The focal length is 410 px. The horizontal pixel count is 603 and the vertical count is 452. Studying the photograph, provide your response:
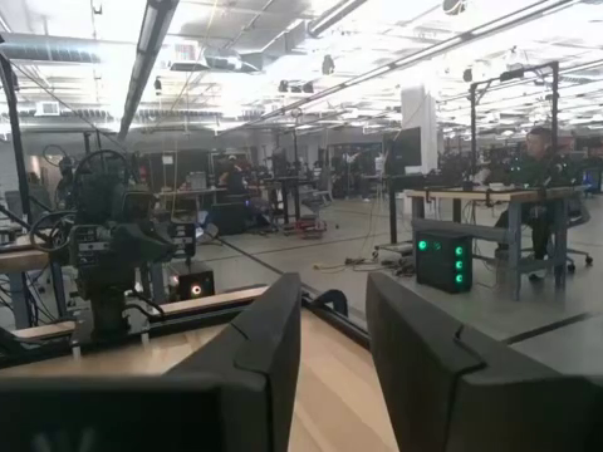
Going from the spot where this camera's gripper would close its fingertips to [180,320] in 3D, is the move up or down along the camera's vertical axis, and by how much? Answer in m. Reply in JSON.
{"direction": "down", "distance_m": 0.161}

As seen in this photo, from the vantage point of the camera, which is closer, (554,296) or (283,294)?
(283,294)

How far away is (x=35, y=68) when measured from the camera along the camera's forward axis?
491.7 centimetres

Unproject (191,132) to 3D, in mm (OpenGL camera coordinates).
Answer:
(-1512, 1290, -5584)

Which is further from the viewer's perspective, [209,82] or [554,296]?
[209,82]

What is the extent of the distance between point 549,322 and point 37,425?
137.05 inches

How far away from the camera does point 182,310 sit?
827 millimetres

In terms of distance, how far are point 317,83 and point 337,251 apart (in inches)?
98.57

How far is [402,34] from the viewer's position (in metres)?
5.507

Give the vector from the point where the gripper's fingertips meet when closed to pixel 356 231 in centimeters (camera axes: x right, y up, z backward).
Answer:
(77.3, -6.1, -574.4)

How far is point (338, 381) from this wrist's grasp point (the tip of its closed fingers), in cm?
48.5

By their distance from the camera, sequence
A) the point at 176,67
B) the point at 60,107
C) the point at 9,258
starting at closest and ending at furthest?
the point at 9,258 < the point at 60,107 < the point at 176,67

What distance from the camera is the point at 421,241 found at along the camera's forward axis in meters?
3.870

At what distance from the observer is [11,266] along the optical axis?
163.9cm

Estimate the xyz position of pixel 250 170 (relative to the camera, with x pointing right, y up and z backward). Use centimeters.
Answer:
(-72.5, 79.8, -580.2)

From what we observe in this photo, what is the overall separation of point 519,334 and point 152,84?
16.830 feet

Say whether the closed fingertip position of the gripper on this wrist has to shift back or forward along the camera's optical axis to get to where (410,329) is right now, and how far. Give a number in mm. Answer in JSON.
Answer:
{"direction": "back", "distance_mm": 34}

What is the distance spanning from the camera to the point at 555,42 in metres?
5.131

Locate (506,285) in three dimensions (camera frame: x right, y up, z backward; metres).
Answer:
(1.821, -0.528, -3.598)

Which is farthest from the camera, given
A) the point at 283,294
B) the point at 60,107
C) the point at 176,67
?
the point at 176,67

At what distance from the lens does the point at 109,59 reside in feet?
16.670

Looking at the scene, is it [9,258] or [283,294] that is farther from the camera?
[9,258]

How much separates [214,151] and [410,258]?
9.874 ft

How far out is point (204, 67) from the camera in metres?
5.594

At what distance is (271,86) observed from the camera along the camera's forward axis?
19.096ft

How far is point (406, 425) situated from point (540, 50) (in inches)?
250.43

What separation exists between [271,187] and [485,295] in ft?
10.817
